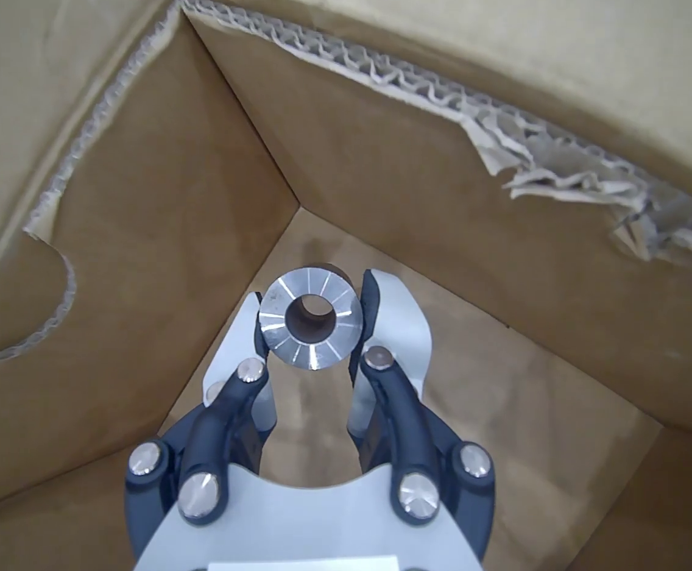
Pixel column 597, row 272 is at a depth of 0.09 m.
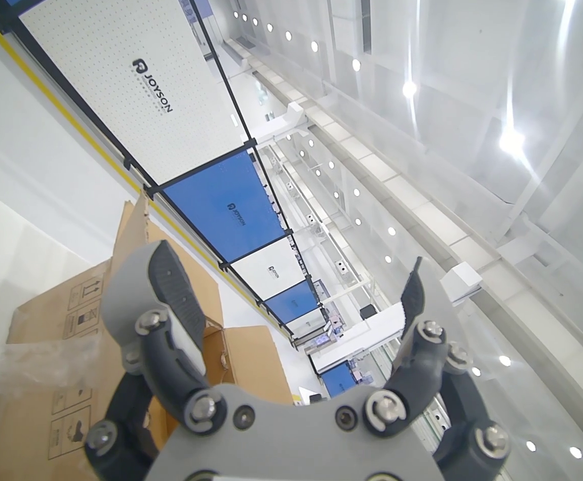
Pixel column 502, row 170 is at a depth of 4.01 m.
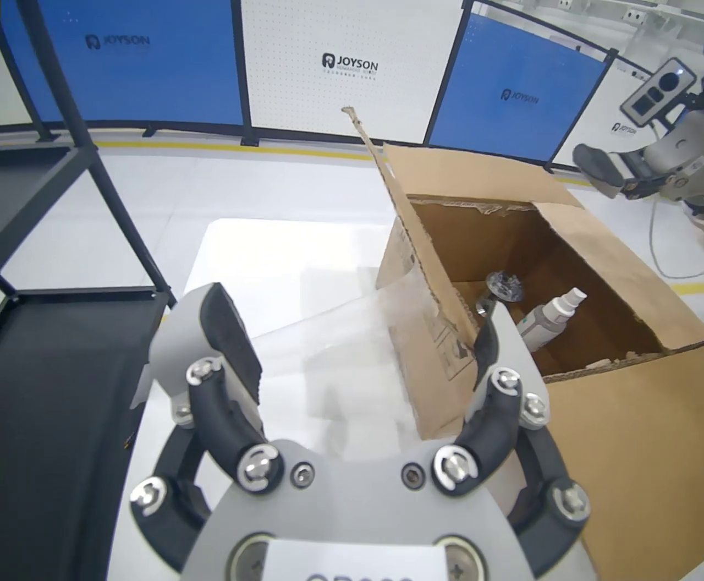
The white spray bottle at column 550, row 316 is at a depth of 0.29 m.
